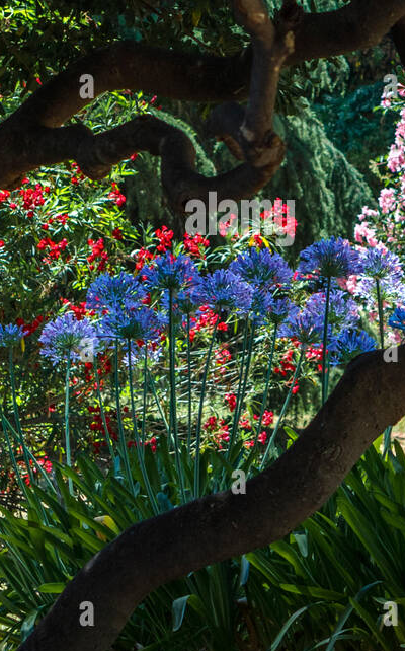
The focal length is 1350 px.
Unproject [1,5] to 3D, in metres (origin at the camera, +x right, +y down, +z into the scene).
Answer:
(-1.00, -1.59, 6.70)

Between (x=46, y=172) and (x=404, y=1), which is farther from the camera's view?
(x=46, y=172)

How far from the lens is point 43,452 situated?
9.68 metres

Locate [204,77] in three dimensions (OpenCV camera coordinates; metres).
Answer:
(0.00, -0.68, 3.70)

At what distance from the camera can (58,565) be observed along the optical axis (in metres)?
5.53

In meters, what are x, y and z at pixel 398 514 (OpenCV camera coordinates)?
(0.70, 0.67, 4.83)

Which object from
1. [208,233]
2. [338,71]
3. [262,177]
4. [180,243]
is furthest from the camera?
[338,71]

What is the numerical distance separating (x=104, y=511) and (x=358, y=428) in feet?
8.17

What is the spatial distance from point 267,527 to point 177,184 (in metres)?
0.83

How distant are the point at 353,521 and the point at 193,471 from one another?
822 millimetres

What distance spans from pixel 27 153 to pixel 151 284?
1959 mm

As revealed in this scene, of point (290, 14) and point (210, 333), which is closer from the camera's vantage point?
point (290, 14)

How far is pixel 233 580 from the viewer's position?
5115mm

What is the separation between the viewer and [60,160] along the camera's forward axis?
12.5 ft

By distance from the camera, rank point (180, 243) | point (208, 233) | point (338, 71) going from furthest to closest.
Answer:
1. point (338, 71)
2. point (180, 243)
3. point (208, 233)

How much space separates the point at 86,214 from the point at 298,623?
14.9ft

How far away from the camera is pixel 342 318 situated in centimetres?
563

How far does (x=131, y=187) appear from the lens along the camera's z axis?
56.4 feet

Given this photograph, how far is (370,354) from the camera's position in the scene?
3416 mm

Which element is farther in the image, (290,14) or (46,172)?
(46,172)

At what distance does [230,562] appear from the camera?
5172mm

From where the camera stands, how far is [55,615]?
327 centimetres

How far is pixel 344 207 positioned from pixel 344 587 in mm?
15905
